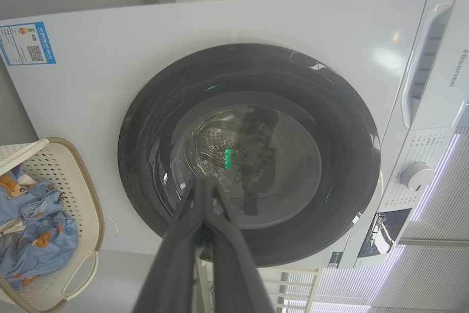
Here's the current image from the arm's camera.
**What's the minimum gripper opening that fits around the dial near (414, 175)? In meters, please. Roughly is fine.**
0.05 m.

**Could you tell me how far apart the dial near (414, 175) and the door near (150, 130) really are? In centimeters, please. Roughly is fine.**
47 cm.

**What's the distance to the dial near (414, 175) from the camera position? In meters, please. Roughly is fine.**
0.42 m.

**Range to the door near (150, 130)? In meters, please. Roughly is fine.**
0.43 m.

